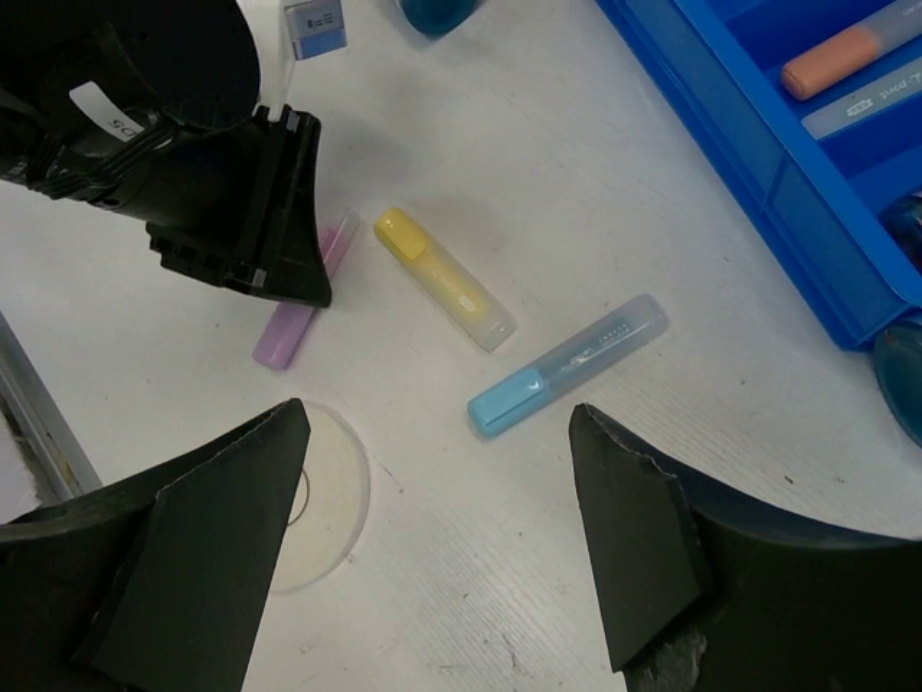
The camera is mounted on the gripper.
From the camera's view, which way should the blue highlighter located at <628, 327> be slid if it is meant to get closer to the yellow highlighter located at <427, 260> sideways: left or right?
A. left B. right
A. left
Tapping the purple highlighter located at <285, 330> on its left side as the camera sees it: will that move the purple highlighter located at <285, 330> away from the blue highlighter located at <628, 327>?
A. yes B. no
B. no
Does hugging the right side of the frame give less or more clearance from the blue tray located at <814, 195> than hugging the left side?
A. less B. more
A. less
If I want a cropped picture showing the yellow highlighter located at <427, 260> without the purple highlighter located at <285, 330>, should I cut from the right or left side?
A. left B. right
A. left
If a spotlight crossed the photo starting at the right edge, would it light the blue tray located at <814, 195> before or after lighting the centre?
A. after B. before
B. before
